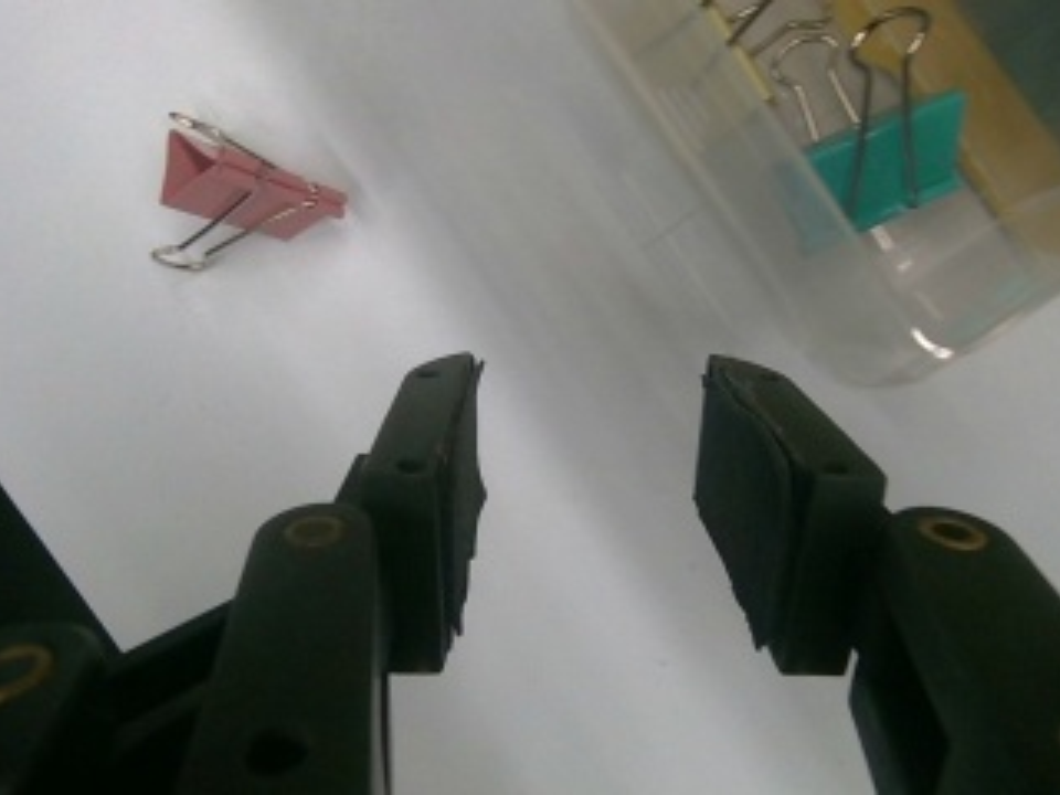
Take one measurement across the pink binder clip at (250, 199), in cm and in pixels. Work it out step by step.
Physical size ≈ 4.6 cm
Endpoints: (164, 189), (342, 211)
Size in pixels = √((342 − 164)² + (211 − 189)²) = 179 px
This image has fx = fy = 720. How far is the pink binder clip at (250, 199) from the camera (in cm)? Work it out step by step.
Distance from the camera = focal length × physical size / size in pixels = 720 × 4.6 / 179 = 18.5 cm
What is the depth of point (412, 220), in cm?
22.3
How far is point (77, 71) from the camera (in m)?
0.224
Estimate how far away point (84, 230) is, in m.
0.226
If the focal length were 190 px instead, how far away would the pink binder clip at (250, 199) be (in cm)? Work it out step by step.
Distance from the camera = focal length × physical size / size in pixels = 190 × 4.6 / 179 = 4.9 cm
